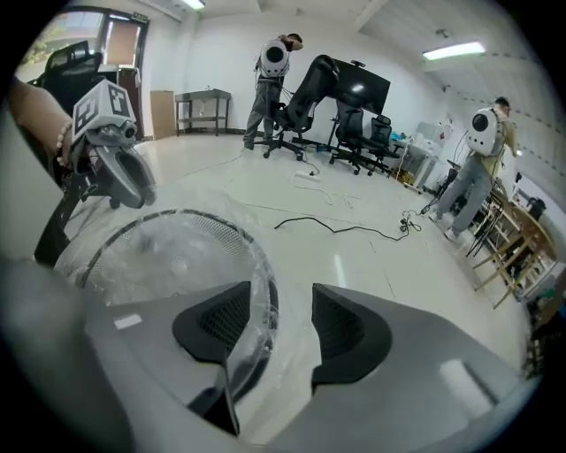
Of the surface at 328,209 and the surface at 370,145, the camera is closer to the surface at 328,209.
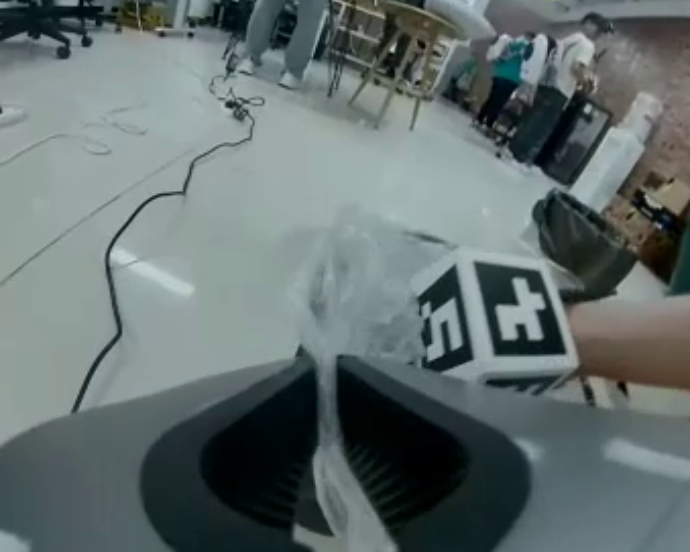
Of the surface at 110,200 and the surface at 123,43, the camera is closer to the surface at 110,200.
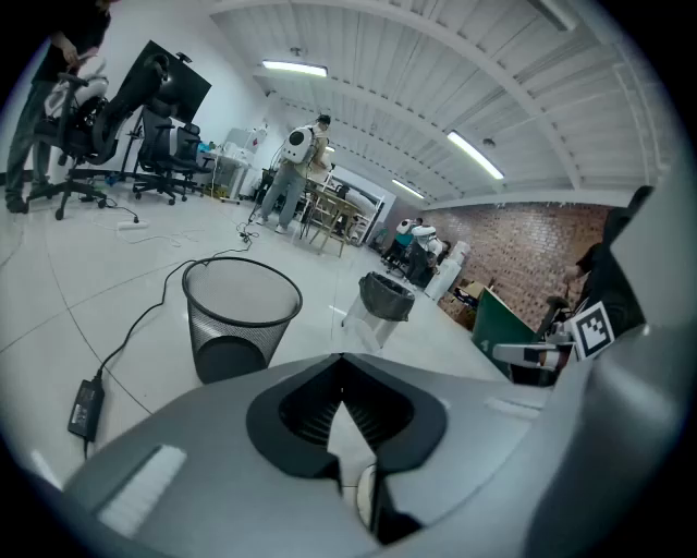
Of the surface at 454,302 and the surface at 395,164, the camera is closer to the surface at 454,302.
